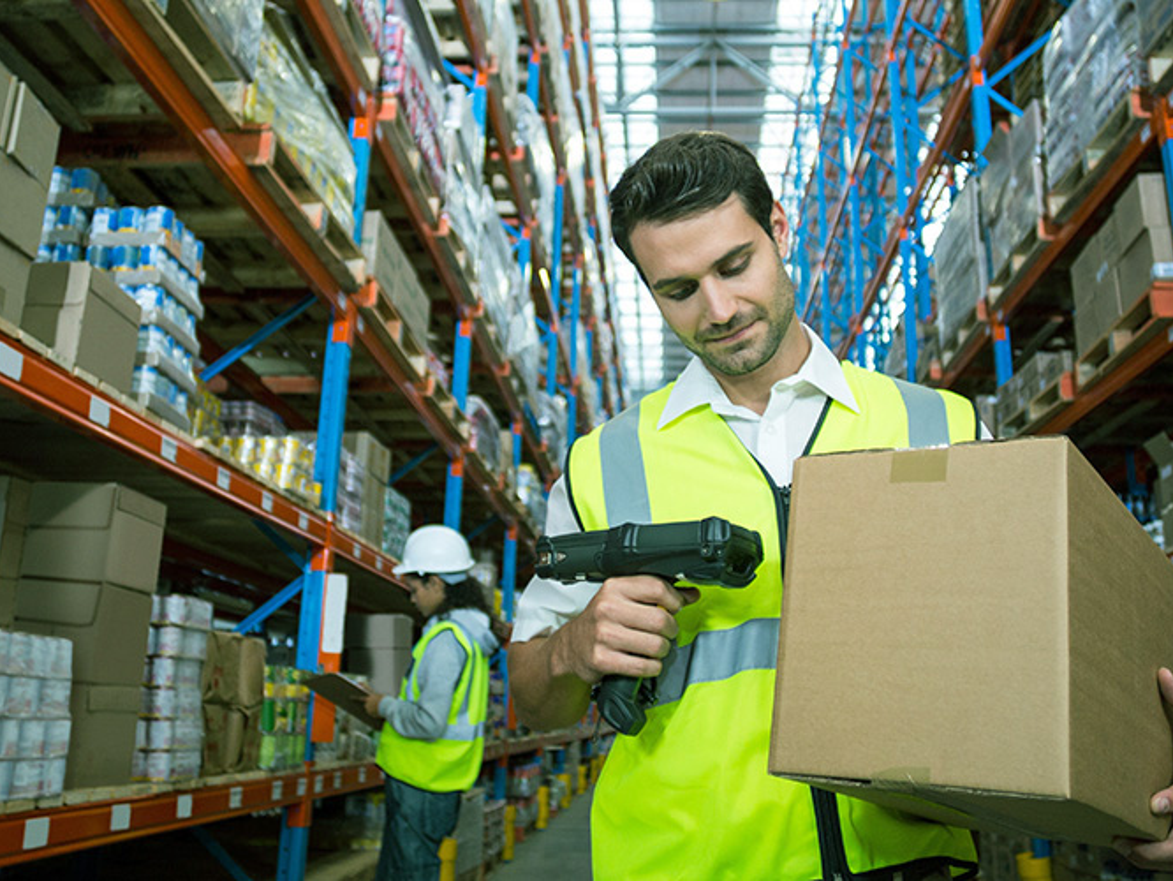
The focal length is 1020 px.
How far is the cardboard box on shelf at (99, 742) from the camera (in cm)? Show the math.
Edge pixels: (104, 684), (104, 786)
Physical size ≈ 27.6 cm
Apparent size = 786 - 684 = 102 px
Distance = focal length * physical size / apparent size = 1020 * 27.6 / 102 = 276.0 cm
